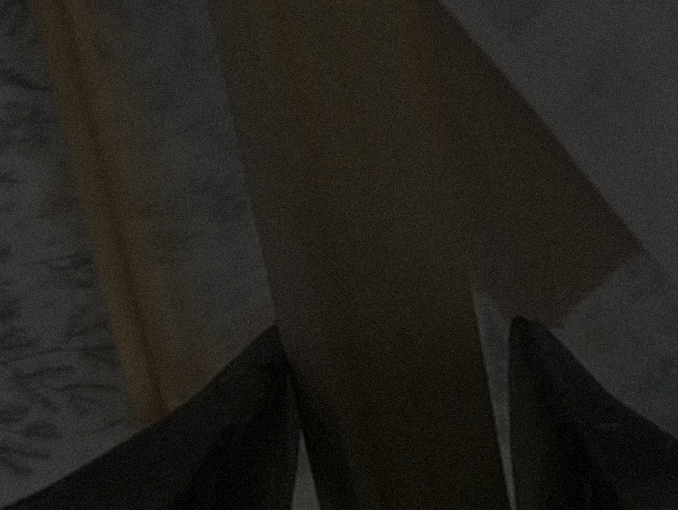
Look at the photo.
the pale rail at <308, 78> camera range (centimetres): 10.9
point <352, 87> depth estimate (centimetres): 11.1
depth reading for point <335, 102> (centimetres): 11.0
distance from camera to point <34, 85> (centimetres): 41.1
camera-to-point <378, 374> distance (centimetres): 11.6
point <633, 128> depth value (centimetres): 52.2
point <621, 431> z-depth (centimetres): 9.7
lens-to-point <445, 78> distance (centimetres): 47.6
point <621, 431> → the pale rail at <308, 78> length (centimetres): 5.2
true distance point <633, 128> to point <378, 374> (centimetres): 44.6
